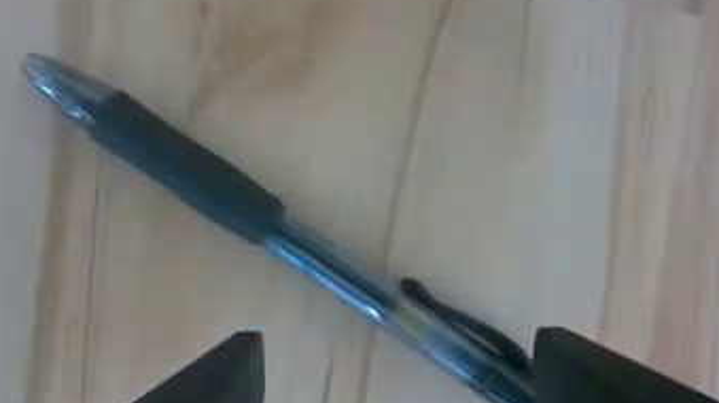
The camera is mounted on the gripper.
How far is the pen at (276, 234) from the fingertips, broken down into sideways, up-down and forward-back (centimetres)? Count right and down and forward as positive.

(-2.3, -0.5, +4.0)

